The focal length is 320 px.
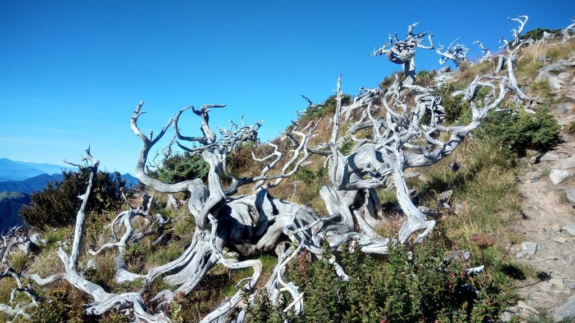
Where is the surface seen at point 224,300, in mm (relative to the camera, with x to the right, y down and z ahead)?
(-751, 1659, 3828)

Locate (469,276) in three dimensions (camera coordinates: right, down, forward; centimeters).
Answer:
(173, 110, 306)

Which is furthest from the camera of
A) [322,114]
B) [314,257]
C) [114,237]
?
[322,114]

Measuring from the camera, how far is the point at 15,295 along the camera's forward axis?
15.5ft

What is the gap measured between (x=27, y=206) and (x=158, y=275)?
7.68 meters

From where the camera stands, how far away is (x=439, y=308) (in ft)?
8.94

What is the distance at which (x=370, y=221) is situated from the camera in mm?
5555

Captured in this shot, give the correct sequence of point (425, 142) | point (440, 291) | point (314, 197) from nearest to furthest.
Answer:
point (440, 291) < point (314, 197) < point (425, 142)

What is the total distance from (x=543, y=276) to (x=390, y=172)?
219 centimetres

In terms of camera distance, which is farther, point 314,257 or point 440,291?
point 314,257

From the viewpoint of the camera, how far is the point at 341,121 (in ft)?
43.5

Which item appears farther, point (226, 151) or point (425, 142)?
point (425, 142)

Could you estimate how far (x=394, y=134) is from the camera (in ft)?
18.4

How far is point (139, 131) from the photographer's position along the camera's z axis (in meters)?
4.29

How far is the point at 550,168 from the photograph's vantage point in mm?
6387

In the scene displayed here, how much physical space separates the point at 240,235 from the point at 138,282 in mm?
1492

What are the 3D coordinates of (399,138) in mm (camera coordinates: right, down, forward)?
(1905, -387, 5477)

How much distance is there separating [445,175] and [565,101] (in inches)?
173

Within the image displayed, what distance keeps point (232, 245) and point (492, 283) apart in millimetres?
3693

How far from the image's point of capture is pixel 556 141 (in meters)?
6.95

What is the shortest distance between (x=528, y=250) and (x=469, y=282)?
7.24 feet

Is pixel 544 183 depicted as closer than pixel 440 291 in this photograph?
No

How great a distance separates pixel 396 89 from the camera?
1160 centimetres
